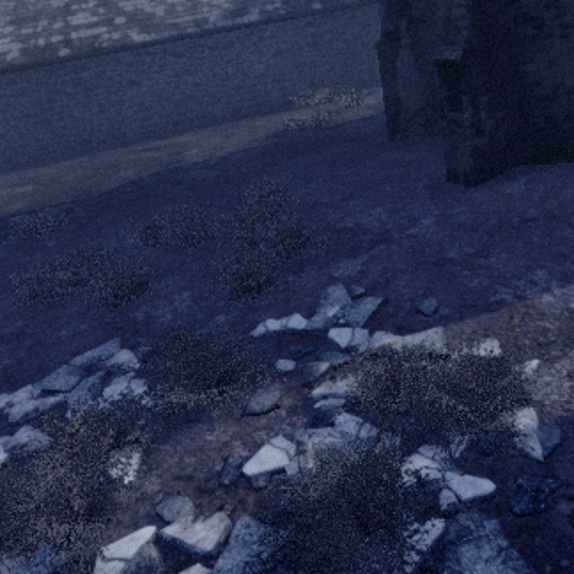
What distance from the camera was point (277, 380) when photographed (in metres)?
5.98

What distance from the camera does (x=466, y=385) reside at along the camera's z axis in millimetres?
4697

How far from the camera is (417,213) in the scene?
346 inches

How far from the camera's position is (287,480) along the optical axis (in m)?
4.89

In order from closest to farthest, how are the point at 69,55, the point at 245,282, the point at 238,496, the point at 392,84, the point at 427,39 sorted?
the point at 238,496 → the point at 245,282 → the point at 427,39 → the point at 392,84 → the point at 69,55

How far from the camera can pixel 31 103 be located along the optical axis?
58.5ft

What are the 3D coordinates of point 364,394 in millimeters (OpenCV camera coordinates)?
(695, 882, 5098)

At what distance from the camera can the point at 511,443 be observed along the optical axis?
4467mm

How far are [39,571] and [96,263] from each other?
5.35 meters

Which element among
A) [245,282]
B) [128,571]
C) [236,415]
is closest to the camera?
[128,571]

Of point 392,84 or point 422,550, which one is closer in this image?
point 422,550

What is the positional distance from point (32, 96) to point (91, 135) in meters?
1.95

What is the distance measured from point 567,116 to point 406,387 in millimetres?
6302

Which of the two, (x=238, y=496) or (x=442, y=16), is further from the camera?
(x=442, y=16)

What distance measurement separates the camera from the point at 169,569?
4563 millimetres

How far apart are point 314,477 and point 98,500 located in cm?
172

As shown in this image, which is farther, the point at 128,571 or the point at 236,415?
the point at 236,415

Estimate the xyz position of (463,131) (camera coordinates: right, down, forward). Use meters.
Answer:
(2.90, -2.54, 8.74)

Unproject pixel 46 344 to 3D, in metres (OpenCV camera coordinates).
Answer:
(-2.94, 0.62, 7.95)

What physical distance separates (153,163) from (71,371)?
9144 mm

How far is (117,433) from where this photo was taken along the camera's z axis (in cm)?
579

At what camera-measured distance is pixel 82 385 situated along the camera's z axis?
679 centimetres

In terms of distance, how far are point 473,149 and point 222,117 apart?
1180cm
